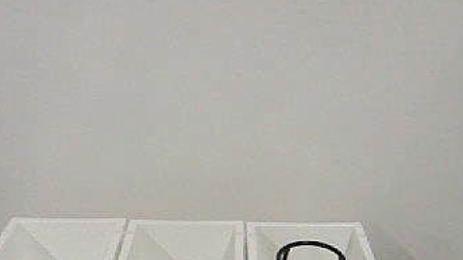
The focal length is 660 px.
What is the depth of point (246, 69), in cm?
86.9
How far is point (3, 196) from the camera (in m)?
0.95
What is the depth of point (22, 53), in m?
0.87
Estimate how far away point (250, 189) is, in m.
0.94
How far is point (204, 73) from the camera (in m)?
0.87
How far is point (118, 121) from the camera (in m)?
0.90
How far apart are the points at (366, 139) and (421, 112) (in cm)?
8.0
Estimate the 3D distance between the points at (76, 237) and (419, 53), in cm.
51.3
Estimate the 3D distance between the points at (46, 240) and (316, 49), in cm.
44.0
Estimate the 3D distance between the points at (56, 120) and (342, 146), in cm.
39.0
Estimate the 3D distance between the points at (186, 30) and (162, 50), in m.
0.04
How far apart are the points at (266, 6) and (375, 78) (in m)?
0.17
